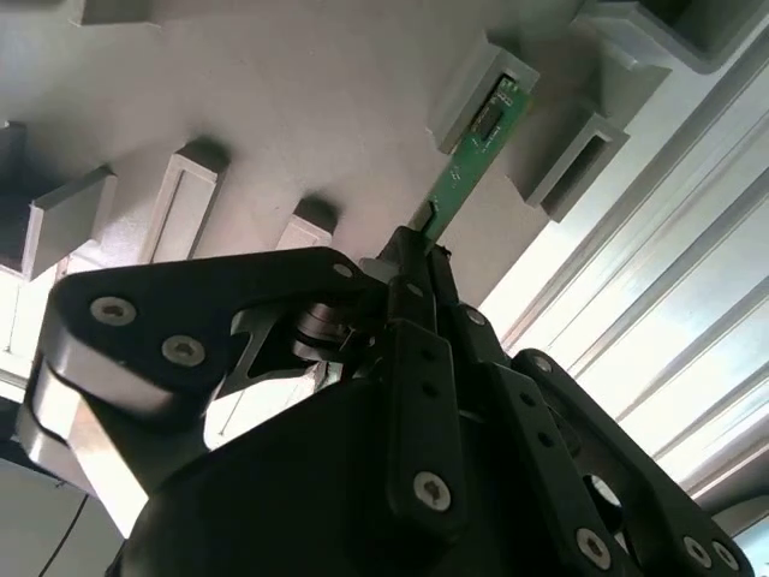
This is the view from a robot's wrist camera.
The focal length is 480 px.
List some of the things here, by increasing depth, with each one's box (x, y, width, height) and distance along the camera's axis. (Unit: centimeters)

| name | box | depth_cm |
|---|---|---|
| gray rectangular slot holder | [577, 0, 192, 75] | 13.0 |
| gray rectangular slot holder | [428, 35, 112, 119] | 15.0 |
| gray rectangular slot holder | [0, 124, 117, 157] | 15.7 |
| gray rectangular slot holder | [509, 109, 119, 112] | 16.0 |
| gray rectangular slot holder | [139, 143, 89, 120] | 17.4 |

